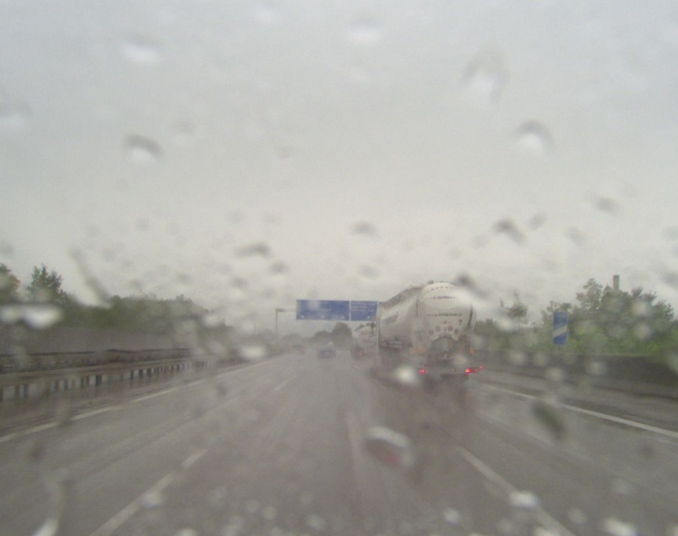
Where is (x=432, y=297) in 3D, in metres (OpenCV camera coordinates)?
(3.13, 1.03, 21.26)

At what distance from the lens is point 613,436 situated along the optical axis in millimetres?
26858

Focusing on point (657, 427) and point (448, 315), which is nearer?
point (657, 427)

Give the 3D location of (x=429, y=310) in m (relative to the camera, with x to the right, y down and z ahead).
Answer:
(3.00, 1.47, 21.20)

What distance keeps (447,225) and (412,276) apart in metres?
2.01

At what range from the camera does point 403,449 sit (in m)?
20.5

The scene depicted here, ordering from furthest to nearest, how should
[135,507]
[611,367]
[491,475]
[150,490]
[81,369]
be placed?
[611,367], [81,369], [491,475], [150,490], [135,507]

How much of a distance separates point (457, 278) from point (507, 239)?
8.73 meters

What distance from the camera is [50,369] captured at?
18398 millimetres

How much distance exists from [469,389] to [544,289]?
981 centimetres

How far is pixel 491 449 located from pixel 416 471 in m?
2.60

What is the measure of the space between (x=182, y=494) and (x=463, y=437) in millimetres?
16004

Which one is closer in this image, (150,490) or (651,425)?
(150,490)

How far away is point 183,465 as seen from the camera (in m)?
7.75

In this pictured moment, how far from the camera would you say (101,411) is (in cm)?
1437

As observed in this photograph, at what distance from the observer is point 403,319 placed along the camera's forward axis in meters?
21.3

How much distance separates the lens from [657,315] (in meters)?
37.2

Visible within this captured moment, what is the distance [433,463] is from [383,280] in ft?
20.7

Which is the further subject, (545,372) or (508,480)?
(545,372)

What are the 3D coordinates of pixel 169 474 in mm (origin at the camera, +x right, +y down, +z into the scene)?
(-2022, 2425, 7156)

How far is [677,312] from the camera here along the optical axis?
122 feet

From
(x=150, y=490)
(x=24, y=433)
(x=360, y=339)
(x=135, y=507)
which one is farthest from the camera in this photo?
(x=360, y=339)

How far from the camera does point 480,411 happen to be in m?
20.7
